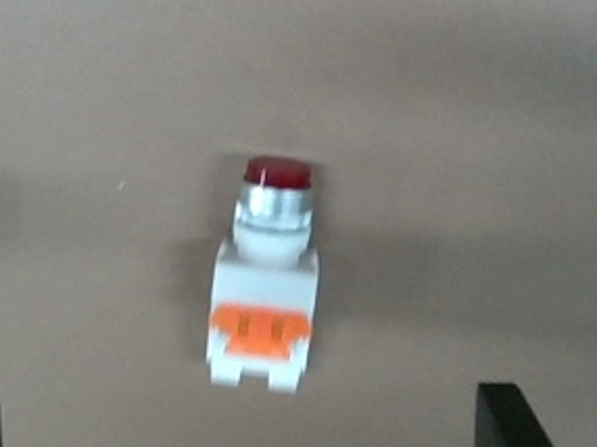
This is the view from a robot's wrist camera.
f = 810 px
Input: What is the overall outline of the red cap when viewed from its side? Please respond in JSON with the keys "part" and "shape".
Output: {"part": "red cap", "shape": "short cylinder"}
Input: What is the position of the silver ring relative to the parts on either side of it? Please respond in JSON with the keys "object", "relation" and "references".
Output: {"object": "silver ring", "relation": "between", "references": ["red cap", "white body"]}
Input: Report the depth value at the red button seen at x=266, y=280. Use inches. Digits only.
Output: 11.4
Input: Distance of the spot at pixel x=128, y=159 relative to the red button seen at x=266, y=280? Use inches. Digits only.
Output: 2.7
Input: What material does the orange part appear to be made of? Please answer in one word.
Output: Plastic
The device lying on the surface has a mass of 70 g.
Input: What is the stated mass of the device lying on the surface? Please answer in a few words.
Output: 70 g
